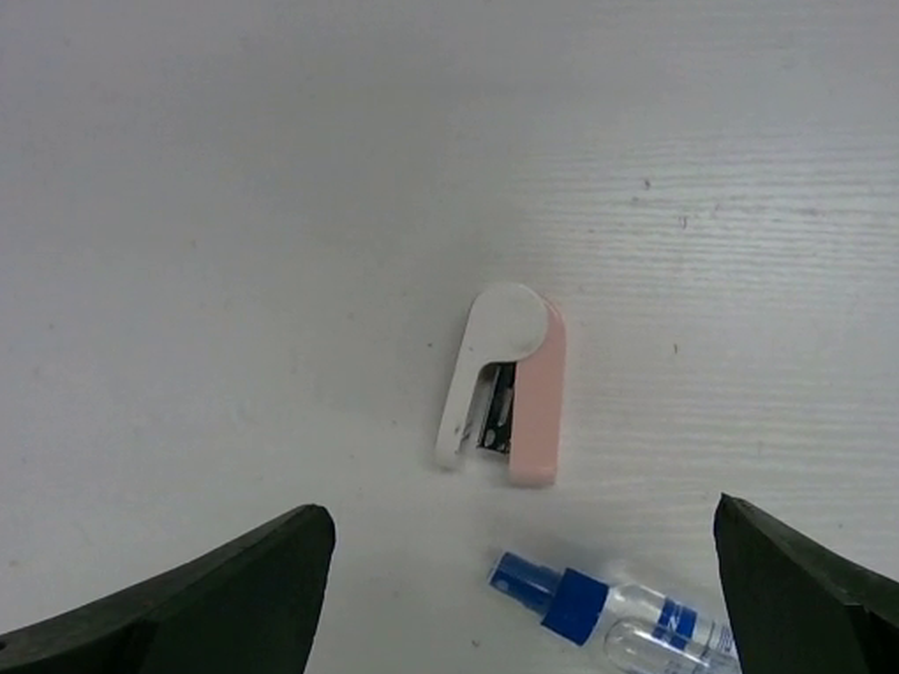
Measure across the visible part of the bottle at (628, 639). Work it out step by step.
True span ≈ 2.9 cm
Edge pixels: (614, 668), (653, 591)
Apparent span = √((653 - 614)² + (668 - 591)²) = 86 px
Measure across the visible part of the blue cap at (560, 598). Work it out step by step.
True span ≈ 3.9 cm
Edge pixels: (496, 566), (599, 618)
Apparent span = √((599 - 496)² + (618 - 566)²) = 115 px
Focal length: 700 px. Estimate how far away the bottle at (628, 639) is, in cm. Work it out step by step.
Depth = focal length × true span / apparent span = 700 × 2.9 / 86 = 23.6 cm
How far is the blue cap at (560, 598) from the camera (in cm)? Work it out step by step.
Depth = focal length × true span / apparent span = 700 × 3.9 / 115 = 23.7 cm
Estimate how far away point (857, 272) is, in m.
0.25
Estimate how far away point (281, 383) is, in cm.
25.7
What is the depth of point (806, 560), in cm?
10.5
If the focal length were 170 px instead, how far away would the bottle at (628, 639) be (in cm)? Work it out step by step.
Depth = focal length × true span / apparent span = 170 × 2.9 / 86 = 5.7 cm
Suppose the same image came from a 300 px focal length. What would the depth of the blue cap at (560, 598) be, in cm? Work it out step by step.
Depth = focal length × true span / apparent span = 300 × 3.9 / 115 = 10.2 cm
